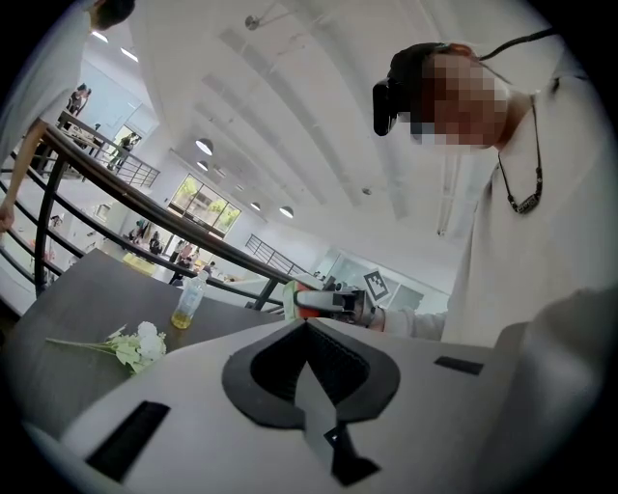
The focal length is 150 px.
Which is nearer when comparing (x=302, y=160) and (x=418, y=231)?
(x=418, y=231)

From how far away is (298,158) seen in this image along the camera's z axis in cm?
372.2

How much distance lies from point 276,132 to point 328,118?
4.998 ft

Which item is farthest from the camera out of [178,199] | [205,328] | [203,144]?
[178,199]

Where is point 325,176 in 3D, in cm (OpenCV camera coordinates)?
(56.0, -196.4, 386.1)

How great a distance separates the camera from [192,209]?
5.413 meters

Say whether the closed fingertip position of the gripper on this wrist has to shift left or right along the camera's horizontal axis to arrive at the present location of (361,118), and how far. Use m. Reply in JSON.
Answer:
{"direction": "right", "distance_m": 0.831}

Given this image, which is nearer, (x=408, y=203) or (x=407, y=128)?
(x=407, y=128)

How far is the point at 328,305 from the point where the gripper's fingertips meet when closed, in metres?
0.118

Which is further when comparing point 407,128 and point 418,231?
point 418,231

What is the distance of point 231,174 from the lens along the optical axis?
525.8 cm

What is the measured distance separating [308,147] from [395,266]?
3587mm

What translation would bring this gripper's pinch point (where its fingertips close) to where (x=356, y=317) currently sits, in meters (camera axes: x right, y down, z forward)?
(0.082, 0.075, 0.126)

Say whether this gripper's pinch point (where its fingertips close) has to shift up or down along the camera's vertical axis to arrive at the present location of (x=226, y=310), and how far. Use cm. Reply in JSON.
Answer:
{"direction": "down", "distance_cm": 26.5}

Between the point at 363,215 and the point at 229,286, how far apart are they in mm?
4291

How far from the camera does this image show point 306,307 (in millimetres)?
211

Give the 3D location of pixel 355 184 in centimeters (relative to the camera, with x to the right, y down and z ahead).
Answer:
(131.6, -161.8, 359.2)

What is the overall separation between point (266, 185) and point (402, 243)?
5.315m

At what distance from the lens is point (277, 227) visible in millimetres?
6591

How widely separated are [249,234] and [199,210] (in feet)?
8.571

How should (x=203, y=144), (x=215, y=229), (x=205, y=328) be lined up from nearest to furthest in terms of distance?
1. (x=205, y=328)
2. (x=203, y=144)
3. (x=215, y=229)

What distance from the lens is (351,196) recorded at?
13.317 feet

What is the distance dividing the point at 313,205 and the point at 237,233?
392.0 cm

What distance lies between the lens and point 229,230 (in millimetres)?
6515

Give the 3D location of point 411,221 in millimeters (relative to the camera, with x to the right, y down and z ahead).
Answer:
(2745, -635, 3293)

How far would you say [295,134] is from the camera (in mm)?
2969

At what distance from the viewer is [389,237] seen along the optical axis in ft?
11.605
